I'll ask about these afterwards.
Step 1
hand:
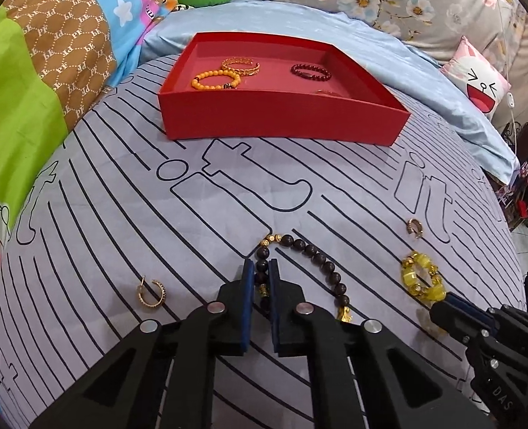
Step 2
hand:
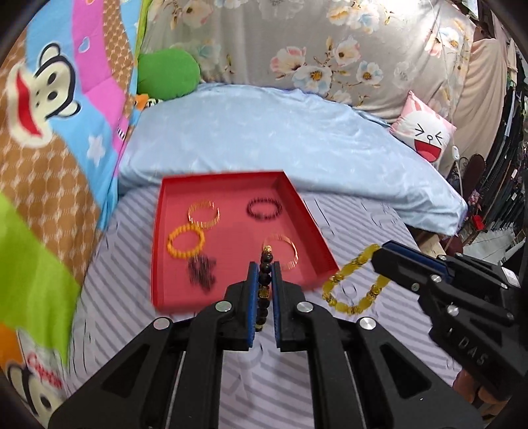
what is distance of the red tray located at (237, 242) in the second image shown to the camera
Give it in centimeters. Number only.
32
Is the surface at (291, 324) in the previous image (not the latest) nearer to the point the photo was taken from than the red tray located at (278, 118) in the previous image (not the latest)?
yes
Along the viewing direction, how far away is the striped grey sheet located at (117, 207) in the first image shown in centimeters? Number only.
14
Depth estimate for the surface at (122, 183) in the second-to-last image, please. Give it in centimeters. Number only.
15
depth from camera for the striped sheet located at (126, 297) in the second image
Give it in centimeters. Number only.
22
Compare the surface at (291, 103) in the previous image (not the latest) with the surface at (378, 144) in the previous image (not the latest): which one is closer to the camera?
surface at (291, 103) in the previous image (not the latest)
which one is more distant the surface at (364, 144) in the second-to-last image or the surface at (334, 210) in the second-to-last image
surface at (364, 144) in the second-to-last image
